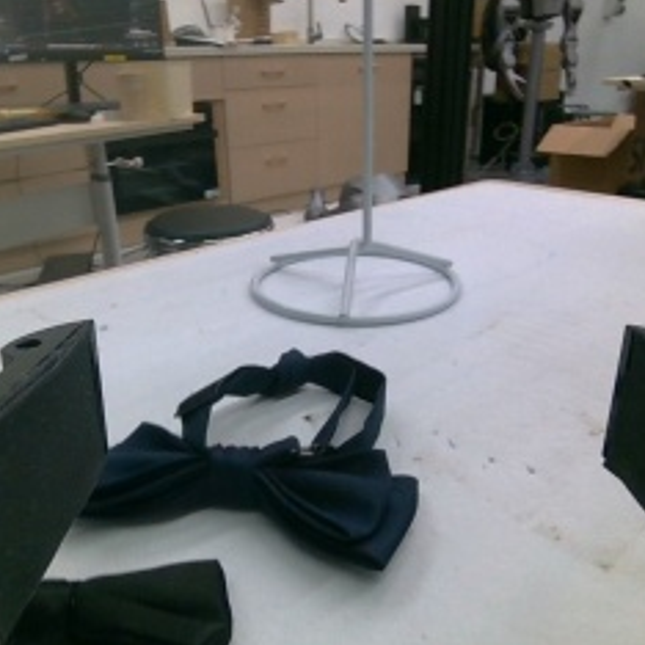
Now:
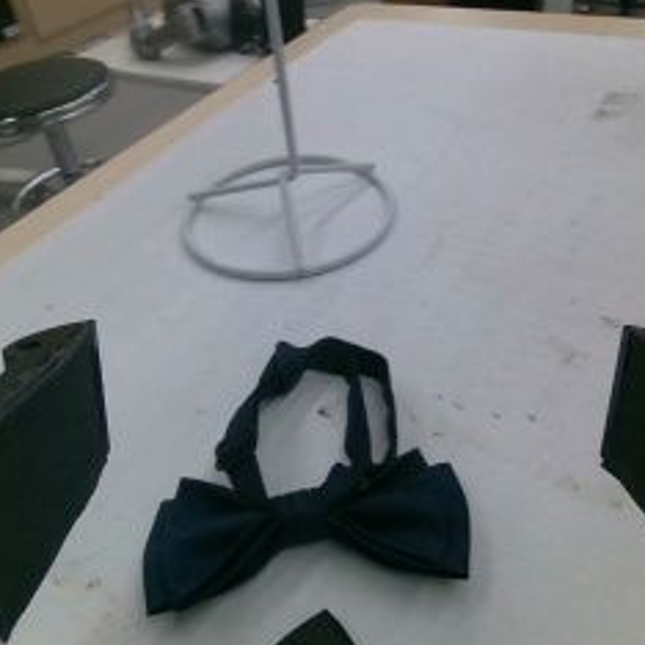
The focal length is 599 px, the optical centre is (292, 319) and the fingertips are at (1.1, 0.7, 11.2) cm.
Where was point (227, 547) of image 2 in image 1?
[140, 468]
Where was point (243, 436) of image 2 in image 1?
[209, 390]
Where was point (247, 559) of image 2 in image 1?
[159, 488]
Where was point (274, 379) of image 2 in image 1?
[271, 374]
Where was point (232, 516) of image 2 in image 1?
[166, 453]
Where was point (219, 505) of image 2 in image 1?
[161, 444]
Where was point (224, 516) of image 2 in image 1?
[159, 451]
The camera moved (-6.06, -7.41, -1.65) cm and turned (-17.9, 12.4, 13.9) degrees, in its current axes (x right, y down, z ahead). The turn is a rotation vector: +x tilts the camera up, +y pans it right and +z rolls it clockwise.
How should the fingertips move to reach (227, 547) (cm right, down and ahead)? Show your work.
Match in image 1: (140, 468)
Lens distortion: small
Without the rotation = (140, 468) rotated by (17.9, -12.4, -13.9) degrees = (21, 332)
Shift in y = 332 - 547 = -215 px
Pixels from centre = 332 - 319 = 13 px
Depth = (focal length * move down - pixels from centre * move ahead) / shift = (599 * (-7.41) - 13 * (-1.65)) / (-215) = (-4438.59 - (-21.45)) / (-215) = -4417.14 / (-215) = 20.5 cm
Right of the camera = (x - centre x) * depth / focal length = (227 - 292) * 20.5 / 599 = -2.2 cm
Down from the camera = (y - centre y) * depth / focal length = (547 - 319) * 20.5 / 599 = 7.8 cm
Offset = (right, down, depth) - fingertips = (-2.2, 7.8, 20.5) - (1.1, 0.7, 11.2) = (-3.3, 7.1, 9.3) cm
Would the fingertips close on that exact spot? no
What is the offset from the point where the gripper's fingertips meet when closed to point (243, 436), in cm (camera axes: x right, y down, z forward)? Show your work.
Match in image 1: (209, 390)
Lens distortion: small
Without the rotation = (209, 390) rotated by (17.9, -12.4, -13.9) degrees = (67, 237)
Shift in y = 237 - 436 = -199 px
Pixels from centre = 237 - 319 = -82 px
Depth = (focal length * move down - pixels from centre * move ahead) / shift = (599 * (-7.41) - (-82) * (-1.65)) / (-199) = (-4438.59 - 135.3) / (-199) = -4573.89 / (-199) = 23.0 cm
Right of the camera = (x - centre x) * depth / focal length = (243 - 292) * 23.0 / 599 = -1.9 cm
Down from the camera = (y - centre y) * depth / focal length = (436 - 319) * 23.0 / 599 = 4.5 cm
Offset = (right, down, depth) - fingertips = (-1.9, 4.5, 23.0) - (1.1, 0.7, 11.2) = (-3.0, 3.8, 11.8) cm
Would the fingertips close on that exact spot? no
